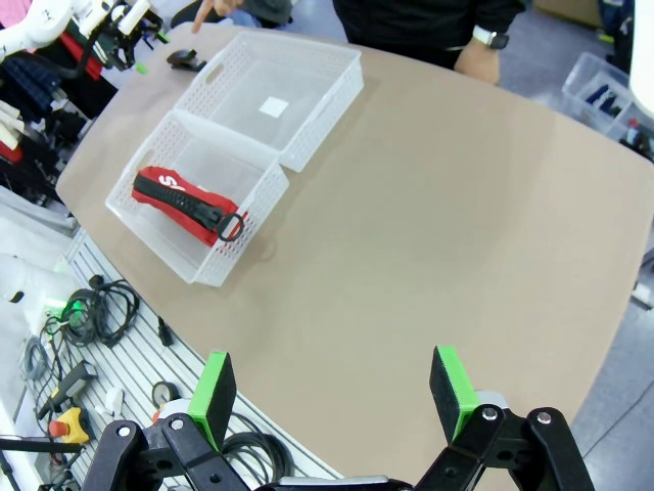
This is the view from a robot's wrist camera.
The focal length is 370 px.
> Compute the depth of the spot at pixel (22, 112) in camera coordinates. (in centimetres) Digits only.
137.7
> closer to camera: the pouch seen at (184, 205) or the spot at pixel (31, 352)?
pouch seen at (184, 205)
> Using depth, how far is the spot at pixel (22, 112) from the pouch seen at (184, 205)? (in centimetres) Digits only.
180.2
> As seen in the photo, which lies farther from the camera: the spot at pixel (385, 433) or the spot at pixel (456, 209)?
spot at pixel (456, 209)
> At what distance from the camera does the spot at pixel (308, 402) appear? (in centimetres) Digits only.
44.9
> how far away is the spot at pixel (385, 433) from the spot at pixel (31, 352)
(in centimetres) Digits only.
105.4
